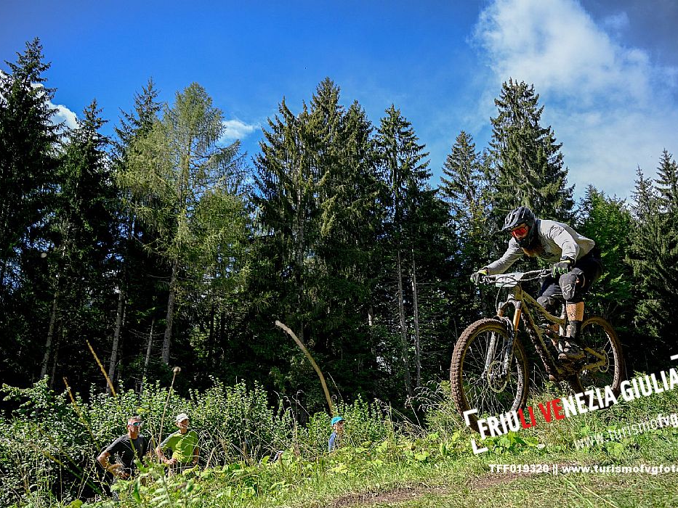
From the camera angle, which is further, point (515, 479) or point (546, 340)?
point (546, 340)

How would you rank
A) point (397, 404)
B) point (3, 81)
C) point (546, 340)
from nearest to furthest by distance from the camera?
1. point (546, 340)
2. point (3, 81)
3. point (397, 404)

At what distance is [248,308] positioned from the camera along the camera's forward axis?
1735 cm

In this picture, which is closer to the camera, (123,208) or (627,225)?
(123,208)

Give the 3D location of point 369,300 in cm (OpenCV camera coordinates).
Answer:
(157, 241, 2276)

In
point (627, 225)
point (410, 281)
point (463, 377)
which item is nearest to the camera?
point (463, 377)

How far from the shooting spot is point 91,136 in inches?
801

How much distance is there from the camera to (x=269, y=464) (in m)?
3.93

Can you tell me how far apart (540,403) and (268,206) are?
50.5ft

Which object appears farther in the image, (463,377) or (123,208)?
(123,208)

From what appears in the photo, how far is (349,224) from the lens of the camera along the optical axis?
67.0 ft

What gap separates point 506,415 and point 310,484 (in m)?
1.67

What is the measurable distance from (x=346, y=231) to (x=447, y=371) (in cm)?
864

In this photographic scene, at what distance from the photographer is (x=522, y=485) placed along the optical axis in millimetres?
2577

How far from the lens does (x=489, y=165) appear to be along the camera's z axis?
29.0m

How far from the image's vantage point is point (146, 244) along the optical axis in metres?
18.4

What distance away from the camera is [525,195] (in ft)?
73.8

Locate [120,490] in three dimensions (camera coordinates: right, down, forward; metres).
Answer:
(-1.63, 1.77, 3.29)

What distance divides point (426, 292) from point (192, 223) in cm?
1318

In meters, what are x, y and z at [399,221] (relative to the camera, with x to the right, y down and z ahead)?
(3.24, -1.74, 23.76)

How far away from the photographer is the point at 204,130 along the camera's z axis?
18.4 m

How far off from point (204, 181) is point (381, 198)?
32.0 feet

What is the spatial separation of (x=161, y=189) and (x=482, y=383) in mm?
16235
